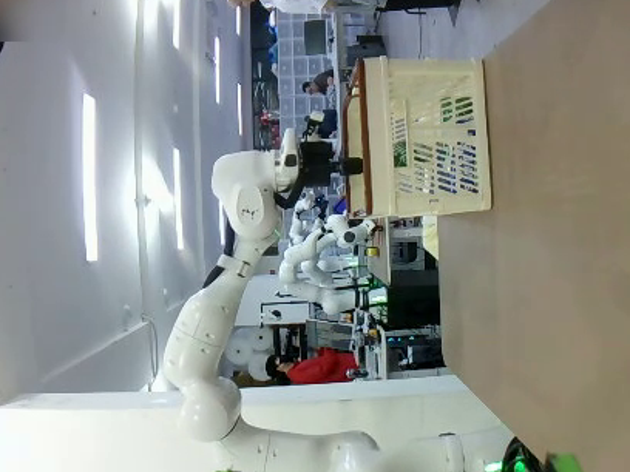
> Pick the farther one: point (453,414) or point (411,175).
point (453,414)
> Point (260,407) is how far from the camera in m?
1.50 metres
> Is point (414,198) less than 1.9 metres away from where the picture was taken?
yes
